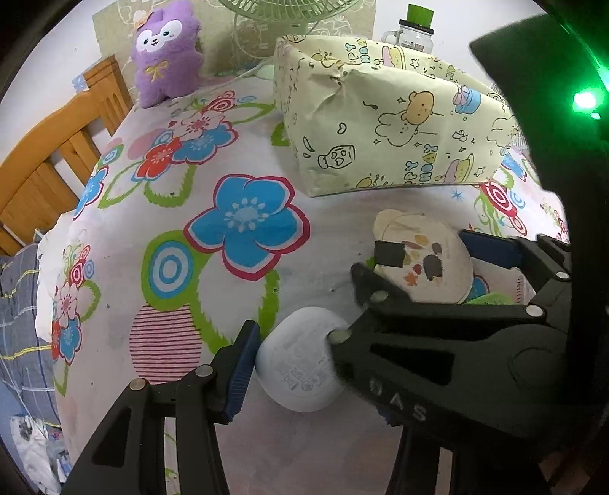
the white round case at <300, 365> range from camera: 9.5 cm
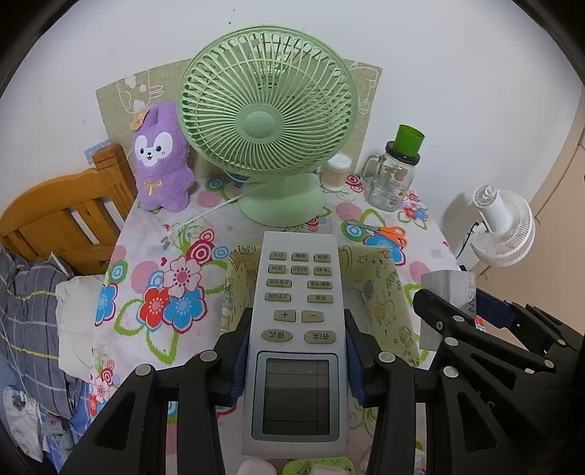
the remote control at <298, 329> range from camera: 9.6 cm
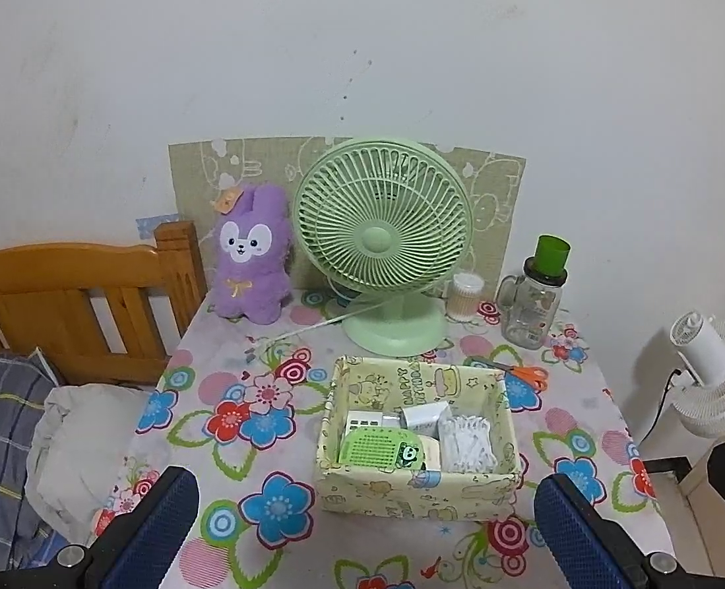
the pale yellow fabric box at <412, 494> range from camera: 34.5 cm
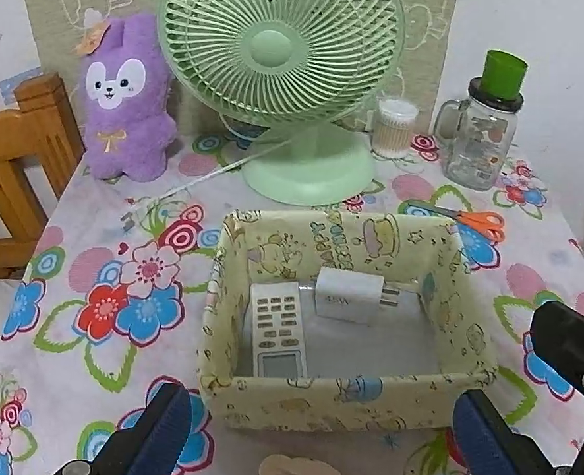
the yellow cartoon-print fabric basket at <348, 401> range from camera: 23.3 cm
